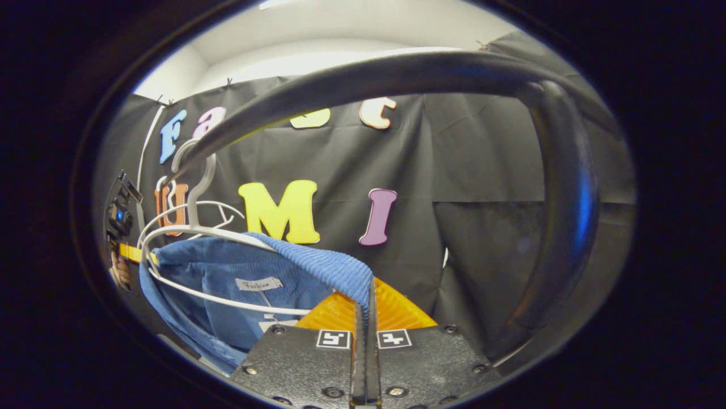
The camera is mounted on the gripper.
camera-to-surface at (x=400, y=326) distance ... 7 centimeters
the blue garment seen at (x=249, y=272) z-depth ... 16 centimeters
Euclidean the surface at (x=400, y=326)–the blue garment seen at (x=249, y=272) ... 17 centimeters
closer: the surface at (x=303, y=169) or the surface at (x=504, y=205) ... the surface at (x=504, y=205)
